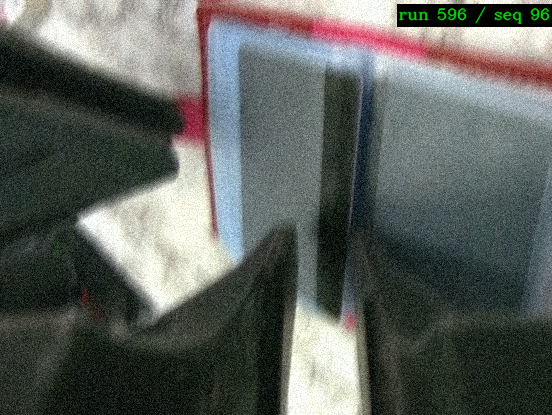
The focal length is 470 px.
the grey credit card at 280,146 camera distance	15.7 cm
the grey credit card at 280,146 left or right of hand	Left
